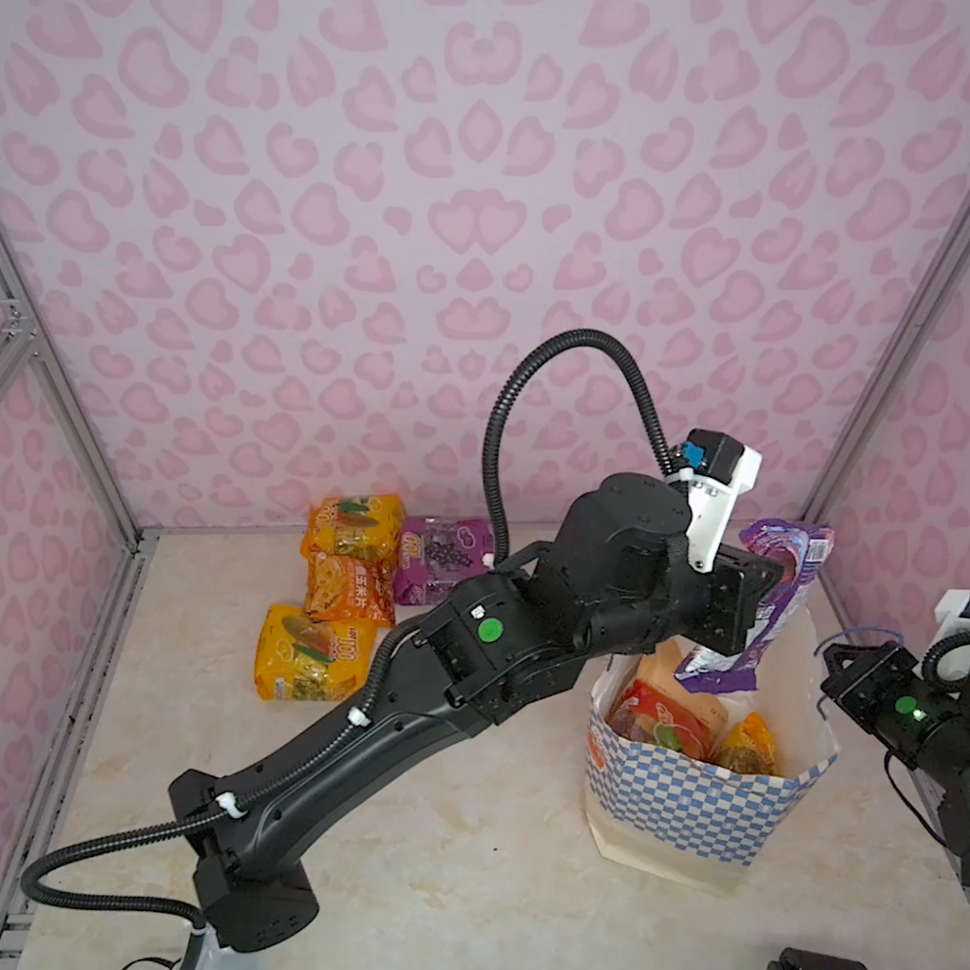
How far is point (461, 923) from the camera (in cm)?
82.7
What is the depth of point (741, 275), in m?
0.940
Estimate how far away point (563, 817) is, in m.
0.906
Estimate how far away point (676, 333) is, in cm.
100.1
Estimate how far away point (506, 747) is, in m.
0.969
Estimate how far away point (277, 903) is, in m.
0.462
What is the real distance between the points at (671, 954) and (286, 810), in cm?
59.9
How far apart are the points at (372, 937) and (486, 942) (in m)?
0.131
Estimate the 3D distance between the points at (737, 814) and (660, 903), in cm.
20.9
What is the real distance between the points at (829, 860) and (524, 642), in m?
0.704
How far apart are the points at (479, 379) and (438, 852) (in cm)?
66.2
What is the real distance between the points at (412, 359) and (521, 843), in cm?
68.0
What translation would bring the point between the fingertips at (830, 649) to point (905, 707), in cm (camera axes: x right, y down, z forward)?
-1.2, 3.4, -12.4
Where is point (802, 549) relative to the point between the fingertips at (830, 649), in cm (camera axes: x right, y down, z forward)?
-7.6, -8.9, -9.5
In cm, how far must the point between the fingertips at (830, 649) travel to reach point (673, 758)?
18.0
